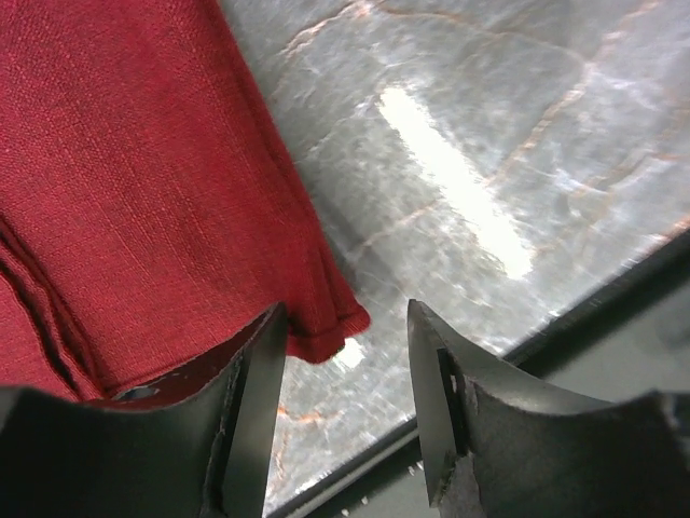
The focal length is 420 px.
the spot at pixel (443, 314)–the spot at pixel (136, 346) distance (centimeters) = 12
the spot at pixel (607, 339) distance from the spot at pixel (485, 134) (centimeters) = 10
the spot at pixel (361, 358) camera distance (centimeters) = 17
camera-to-spot at pixel (485, 134) distance (centimeters) = 15
the spot at pixel (607, 339) depth estimate (centimeters) = 18
estimated 3D distance, the spot at pixel (214, 411) to the spot at pixel (383, 337) (centimeters) = 11
additional distance the spot at pixel (443, 314) beyond the spot at pixel (214, 411) (centimeters) = 10
